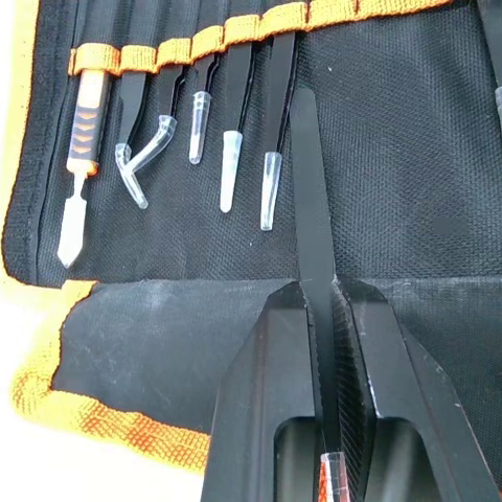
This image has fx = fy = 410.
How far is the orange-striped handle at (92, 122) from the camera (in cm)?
15.0
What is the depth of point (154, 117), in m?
0.147
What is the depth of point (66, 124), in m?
0.156
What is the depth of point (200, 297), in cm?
11.3
